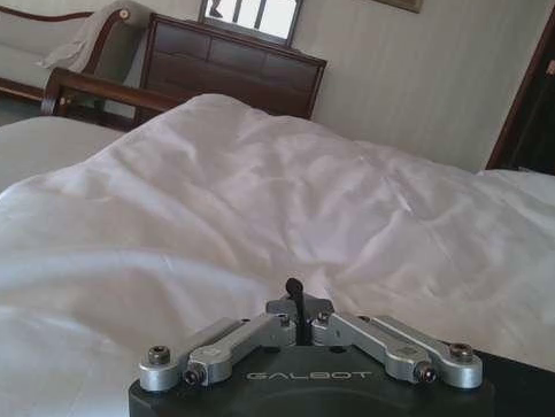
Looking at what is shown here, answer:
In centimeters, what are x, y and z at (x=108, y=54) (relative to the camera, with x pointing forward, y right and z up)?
(270.8, -102.1, 93.1)

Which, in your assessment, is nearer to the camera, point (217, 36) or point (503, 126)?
point (217, 36)

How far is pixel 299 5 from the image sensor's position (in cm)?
322.5

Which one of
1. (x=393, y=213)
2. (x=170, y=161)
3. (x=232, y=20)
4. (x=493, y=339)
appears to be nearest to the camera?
(x=493, y=339)

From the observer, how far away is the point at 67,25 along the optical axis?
10.217 feet

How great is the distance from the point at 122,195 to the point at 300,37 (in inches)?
125.31

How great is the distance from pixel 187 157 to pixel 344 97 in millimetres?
2997

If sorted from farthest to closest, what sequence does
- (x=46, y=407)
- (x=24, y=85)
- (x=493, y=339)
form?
(x=24, y=85) → (x=493, y=339) → (x=46, y=407)

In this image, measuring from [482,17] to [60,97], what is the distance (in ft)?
10.13

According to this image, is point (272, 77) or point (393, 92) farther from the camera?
point (393, 92)

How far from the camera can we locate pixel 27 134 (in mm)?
1171

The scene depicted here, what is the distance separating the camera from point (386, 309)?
40.1 cm

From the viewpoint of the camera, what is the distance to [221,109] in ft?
4.05

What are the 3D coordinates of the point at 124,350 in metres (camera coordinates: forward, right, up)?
(0.220, -0.075, -0.070)

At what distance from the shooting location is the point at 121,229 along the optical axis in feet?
1.13

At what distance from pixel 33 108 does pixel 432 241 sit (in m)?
3.23

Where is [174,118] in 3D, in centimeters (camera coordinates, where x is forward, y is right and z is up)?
(86.5, -19.8, 17.2)

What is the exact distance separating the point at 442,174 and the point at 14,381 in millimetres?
1212

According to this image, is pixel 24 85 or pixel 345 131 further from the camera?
pixel 345 131

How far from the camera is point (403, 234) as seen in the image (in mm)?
626

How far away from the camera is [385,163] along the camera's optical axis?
3.942 feet

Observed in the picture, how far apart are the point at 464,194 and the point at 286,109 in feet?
6.82

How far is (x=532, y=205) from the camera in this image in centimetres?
114.4
